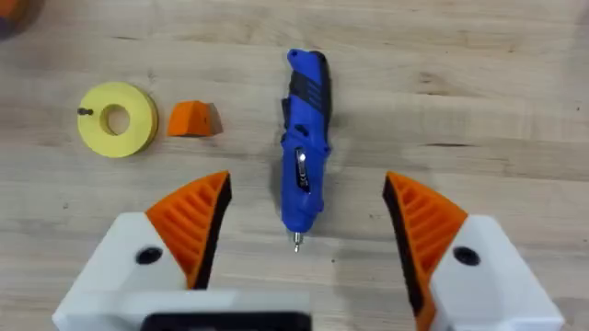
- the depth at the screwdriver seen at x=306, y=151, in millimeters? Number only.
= 372
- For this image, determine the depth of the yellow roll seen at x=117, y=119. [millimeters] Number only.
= 412
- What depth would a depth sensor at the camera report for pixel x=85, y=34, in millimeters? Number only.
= 411
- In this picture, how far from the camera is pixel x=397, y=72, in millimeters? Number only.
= 409
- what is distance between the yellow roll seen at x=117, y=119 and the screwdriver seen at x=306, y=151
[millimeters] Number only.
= 237
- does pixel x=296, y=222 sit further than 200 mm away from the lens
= yep
